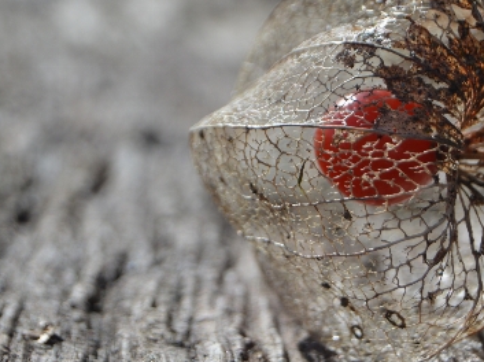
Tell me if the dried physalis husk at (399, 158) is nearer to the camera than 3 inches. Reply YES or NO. NO
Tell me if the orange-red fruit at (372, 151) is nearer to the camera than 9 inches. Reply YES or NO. YES
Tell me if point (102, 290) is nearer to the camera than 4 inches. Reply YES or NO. NO
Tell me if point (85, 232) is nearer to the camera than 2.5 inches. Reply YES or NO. NO
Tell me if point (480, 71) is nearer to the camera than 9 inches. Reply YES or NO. YES
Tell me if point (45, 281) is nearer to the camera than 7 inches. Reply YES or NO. YES
